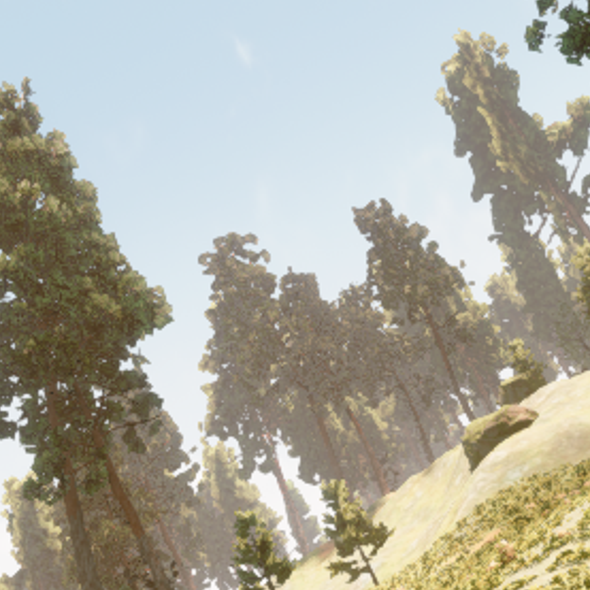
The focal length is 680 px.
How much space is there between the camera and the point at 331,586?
5800 centimetres

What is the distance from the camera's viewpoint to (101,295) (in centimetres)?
4422

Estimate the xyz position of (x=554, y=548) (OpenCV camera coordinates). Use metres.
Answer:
(6.41, 6.26, 15.58)

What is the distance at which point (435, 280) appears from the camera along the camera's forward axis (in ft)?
244

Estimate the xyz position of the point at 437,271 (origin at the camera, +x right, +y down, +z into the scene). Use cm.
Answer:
(1633, -206, 7710)

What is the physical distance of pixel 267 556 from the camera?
1281 inches

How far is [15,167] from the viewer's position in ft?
162

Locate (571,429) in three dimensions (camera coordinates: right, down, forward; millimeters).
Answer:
(16707, 8199, 39099)

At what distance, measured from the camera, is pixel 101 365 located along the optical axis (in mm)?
42465

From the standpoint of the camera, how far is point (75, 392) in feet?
138

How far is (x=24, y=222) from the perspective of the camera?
1694 inches

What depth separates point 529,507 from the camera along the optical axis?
29647 millimetres

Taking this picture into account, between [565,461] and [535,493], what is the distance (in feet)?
16.2
